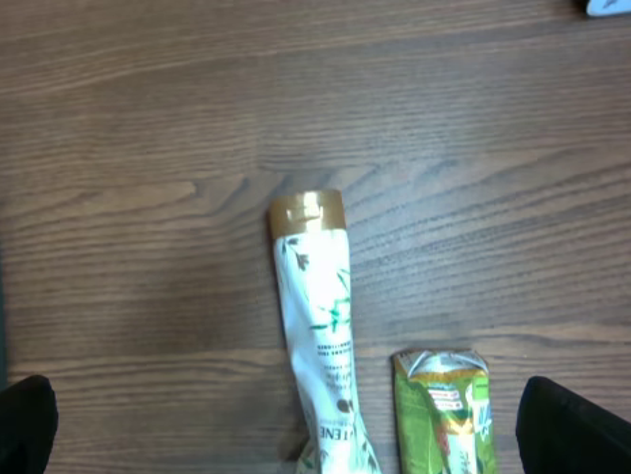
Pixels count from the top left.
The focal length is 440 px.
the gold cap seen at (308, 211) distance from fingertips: 7.2 inches
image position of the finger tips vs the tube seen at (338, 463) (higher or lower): higher
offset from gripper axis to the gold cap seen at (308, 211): 0.7 inches to the right, then 1.0 inches down
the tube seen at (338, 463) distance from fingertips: 7.1 inches
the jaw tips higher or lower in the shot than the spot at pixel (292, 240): lower
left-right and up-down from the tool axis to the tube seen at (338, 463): 1.4 inches to the right, then 5.8 inches down
